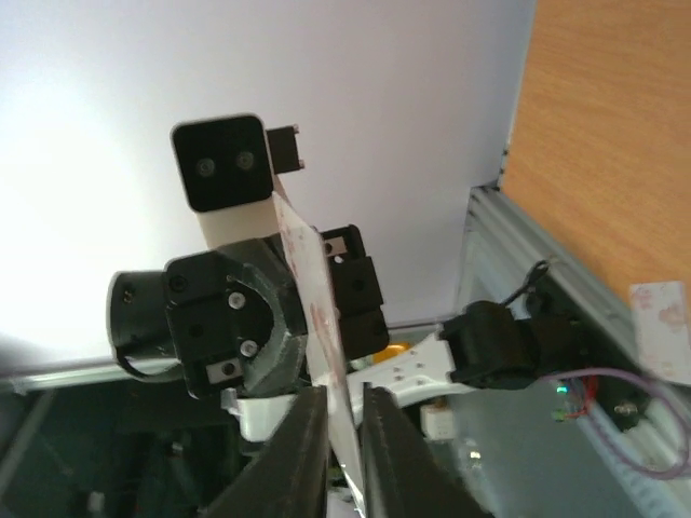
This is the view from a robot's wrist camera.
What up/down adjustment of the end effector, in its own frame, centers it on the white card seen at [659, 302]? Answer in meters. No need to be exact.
0.12 m down.

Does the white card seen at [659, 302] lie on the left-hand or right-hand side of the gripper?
Right.

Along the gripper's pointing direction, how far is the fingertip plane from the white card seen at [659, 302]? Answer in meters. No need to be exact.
0.24 m.

